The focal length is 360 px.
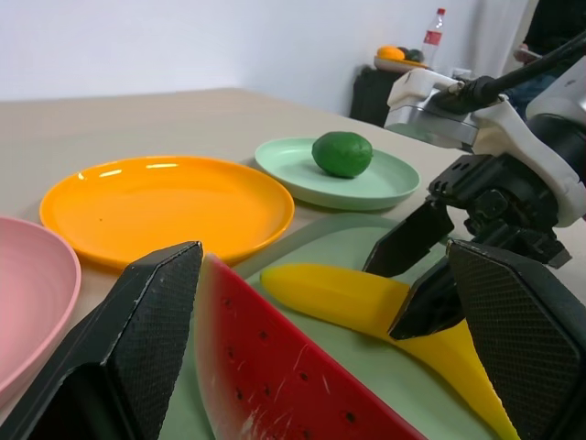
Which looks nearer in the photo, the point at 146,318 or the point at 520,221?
the point at 146,318

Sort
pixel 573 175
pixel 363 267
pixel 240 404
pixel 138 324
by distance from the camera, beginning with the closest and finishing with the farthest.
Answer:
pixel 138 324, pixel 240 404, pixel 573 175, pixel 363 267

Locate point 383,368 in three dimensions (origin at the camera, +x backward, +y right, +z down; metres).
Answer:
(-0.191, 0.048, 0.078)

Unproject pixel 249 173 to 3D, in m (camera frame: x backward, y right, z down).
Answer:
(-0.376, -0.046, -0.049)

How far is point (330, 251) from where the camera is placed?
293 millimetres

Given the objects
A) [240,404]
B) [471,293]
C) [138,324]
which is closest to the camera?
[138,324]

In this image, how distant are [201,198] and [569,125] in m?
0.290

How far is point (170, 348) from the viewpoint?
77mm

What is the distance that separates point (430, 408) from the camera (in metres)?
0.175

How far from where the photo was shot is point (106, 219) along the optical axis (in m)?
0.296

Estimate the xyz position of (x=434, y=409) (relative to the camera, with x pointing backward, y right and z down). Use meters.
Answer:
(-0.175, 0.069, 0.092)

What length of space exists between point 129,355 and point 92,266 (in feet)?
0.668

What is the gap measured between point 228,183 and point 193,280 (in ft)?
0.958

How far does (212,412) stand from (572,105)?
0.227m

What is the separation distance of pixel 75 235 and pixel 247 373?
0.203 m

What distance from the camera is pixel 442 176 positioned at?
0.689ft

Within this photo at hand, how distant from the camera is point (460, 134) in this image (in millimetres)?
181

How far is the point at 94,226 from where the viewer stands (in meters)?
0.283

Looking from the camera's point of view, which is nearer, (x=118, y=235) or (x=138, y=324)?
(x=138, y=324)

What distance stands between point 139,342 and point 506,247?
0.169m

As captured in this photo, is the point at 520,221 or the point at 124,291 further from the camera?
the point at 520,221

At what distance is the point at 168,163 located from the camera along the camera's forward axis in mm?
380

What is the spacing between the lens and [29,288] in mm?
208
